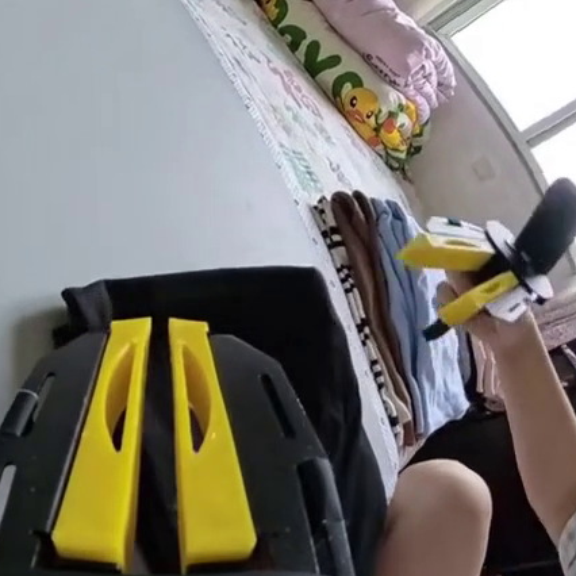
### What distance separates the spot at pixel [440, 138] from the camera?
It's 1.901 m away.

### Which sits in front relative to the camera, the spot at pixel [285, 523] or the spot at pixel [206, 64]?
Pretty sure it's the spot at pixel [285, 523].

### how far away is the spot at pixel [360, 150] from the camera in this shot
It's 1.314 m away.

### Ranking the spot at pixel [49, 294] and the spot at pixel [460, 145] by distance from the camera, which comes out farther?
The spot at pixel [460, 145].

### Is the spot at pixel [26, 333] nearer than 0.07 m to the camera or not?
no

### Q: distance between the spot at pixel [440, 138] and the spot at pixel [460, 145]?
Around 0.112 m.

